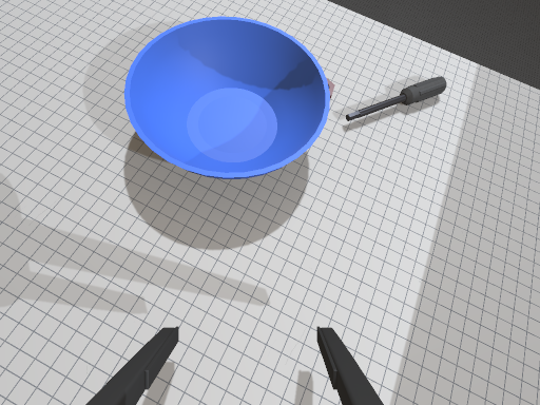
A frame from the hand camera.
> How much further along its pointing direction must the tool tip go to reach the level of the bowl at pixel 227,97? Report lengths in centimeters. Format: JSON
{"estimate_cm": 7.9}
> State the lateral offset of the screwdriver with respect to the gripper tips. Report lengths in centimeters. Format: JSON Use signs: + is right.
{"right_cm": 12.2}
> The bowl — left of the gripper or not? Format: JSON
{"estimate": true}
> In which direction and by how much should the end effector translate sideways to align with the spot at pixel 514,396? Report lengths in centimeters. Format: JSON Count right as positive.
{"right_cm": 15.4}
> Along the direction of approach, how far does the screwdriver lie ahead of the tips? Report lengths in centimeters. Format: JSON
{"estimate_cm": 8.8}
